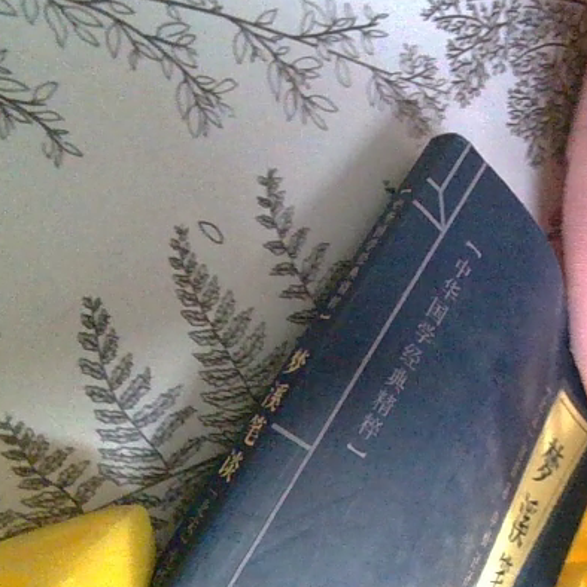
Input: To close the horizontal gap between the yellow title label located at (565, 438) and the gripper by moving only the gripper, should it be shifted left or right?
Output: right
Input: Is the yellow title label located at (565, 438) more or less of a hazard to an arm working on the left side of the view than to one on the right?
Output: less
Input: From the camera's own point of view, is the thick book located at (405, 484) toward its right or left?
Output: right
